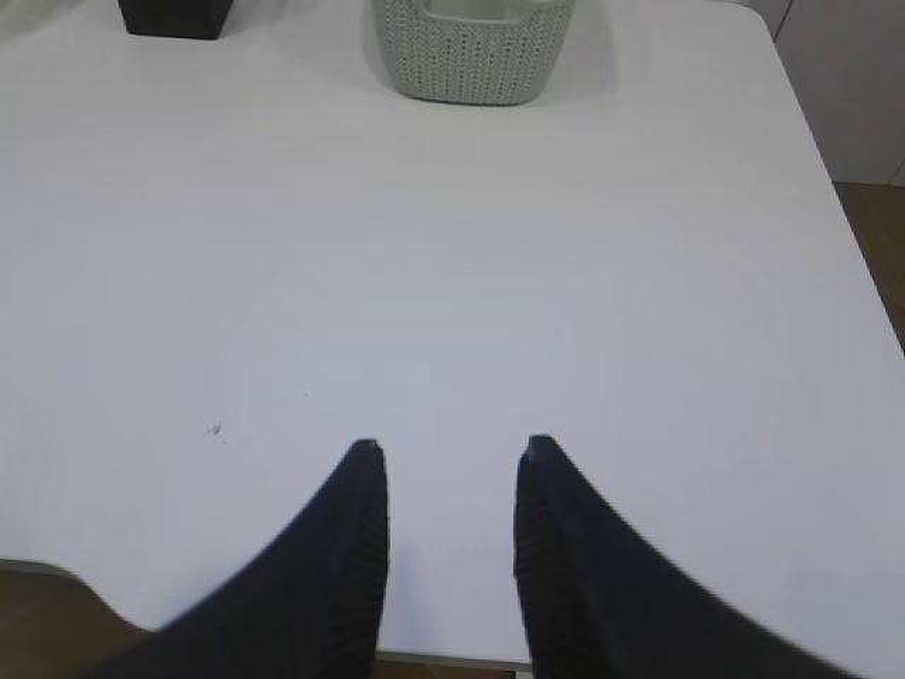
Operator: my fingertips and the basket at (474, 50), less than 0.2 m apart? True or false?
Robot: false
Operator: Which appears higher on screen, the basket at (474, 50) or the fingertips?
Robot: the basket at (474, 50)
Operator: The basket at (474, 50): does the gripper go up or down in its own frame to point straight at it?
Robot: up
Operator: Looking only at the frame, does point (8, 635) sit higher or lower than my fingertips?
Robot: lower
